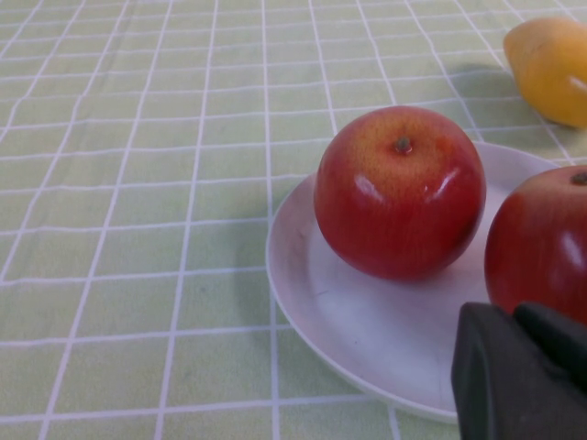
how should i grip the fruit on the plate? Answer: gently, so it doesn't bruise
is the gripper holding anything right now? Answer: it doesn't look like it's holding anything, though its dark fingers are right by the red fruit on the right.
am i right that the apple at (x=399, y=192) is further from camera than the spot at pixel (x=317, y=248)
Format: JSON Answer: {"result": false}
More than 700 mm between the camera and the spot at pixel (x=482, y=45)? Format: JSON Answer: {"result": false}
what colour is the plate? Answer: white
